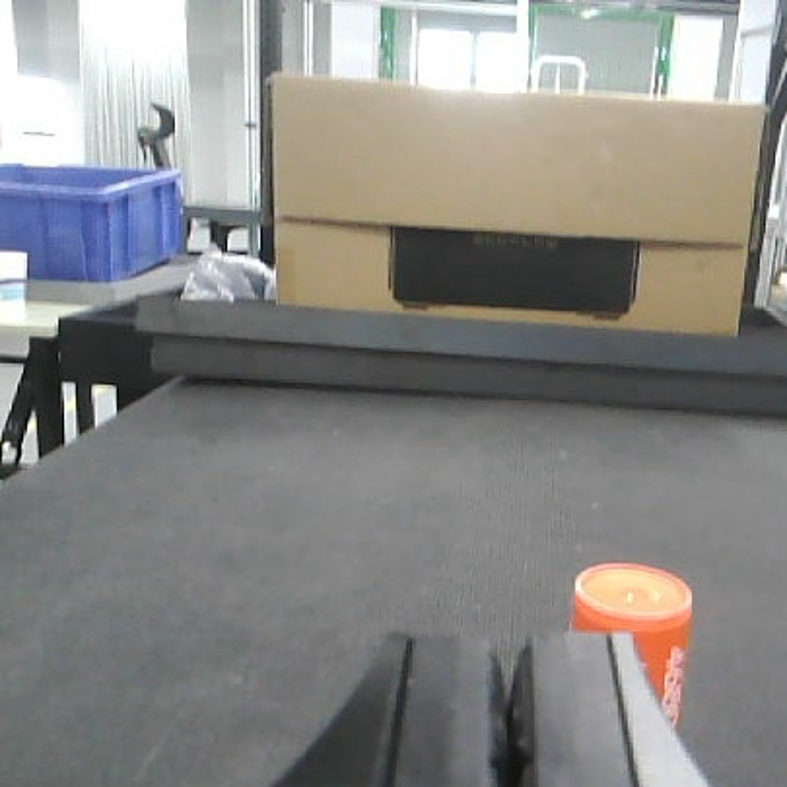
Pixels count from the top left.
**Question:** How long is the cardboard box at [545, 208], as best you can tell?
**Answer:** roughly 46.1 cm

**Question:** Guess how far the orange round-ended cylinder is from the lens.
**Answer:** roughly 36.5 cm

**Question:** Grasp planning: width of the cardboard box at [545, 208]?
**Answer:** roughly 20.8 cm

